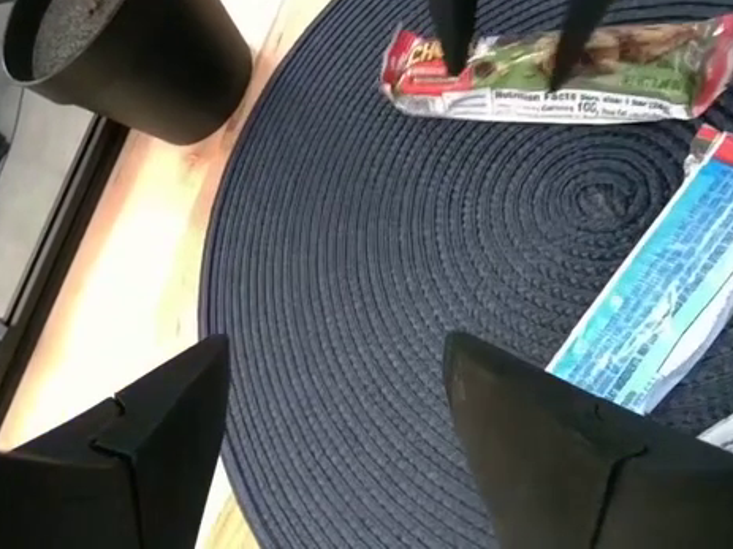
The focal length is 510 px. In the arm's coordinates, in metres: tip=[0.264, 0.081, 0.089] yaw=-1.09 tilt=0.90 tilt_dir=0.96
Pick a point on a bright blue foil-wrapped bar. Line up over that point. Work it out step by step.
Bright blue foil-wrapped bar: at (678, 288)
Where the gripper would land: (459, 417)
Offset right in the image ≈ 0.073 m
Offset up in the image ≈ 0.027 m
Image right, in the arm's axes = (cos(yaw), sin(yaw)) = (cos(-1.09), sin(-1.09)) = (0.462, -0.887)
Image up, in the arm's axes = (-sin(yaw), cos(yaw)) = (0.887, 0.462)
Move = offset right × image right + offset up × image up = 0.073 × (0.462, -0.887) + 0.027 × (0.887, 0.462) = (0.058, -0.052) m
Goal = tip + move = (0.264, 0.081) + (0.058, -0.052) = (0.322, 0.029) m
Distance to move = √(0.058² + (-0.052)²) = 0.078 m
Lined up already (within 0.02 m)? 0.078 ≥ 0.02, so no
